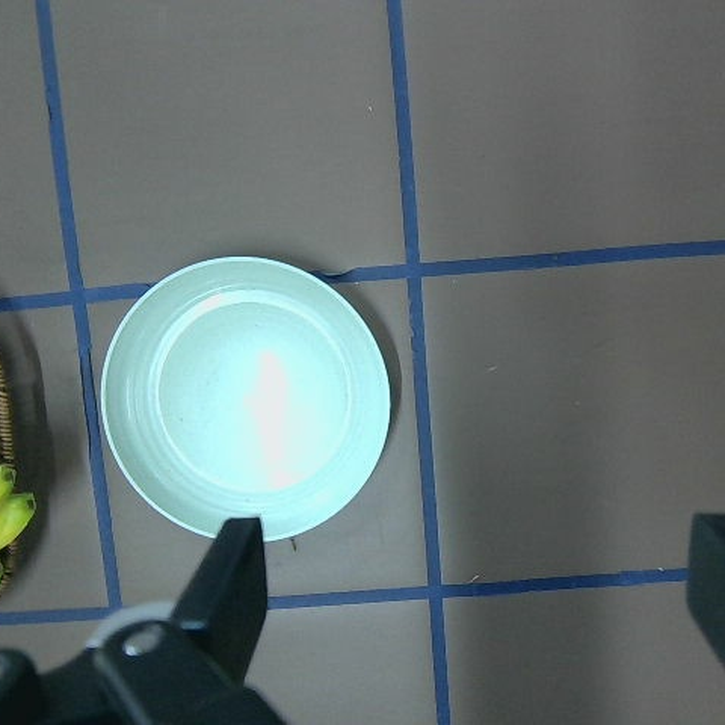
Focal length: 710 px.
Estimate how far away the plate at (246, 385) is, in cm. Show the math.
Physical span ≈ 19.6 cm
Edge pixels: (101, 398), (388, 398)
Apparent span = 388 − 101 = 287 px
Depth = focal length × physical span ÷ apparent span = 710 × 19.6 ÷ 287 = 48.5 cm
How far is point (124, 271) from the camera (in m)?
0.496
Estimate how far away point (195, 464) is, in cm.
50.4
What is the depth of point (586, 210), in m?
0.489
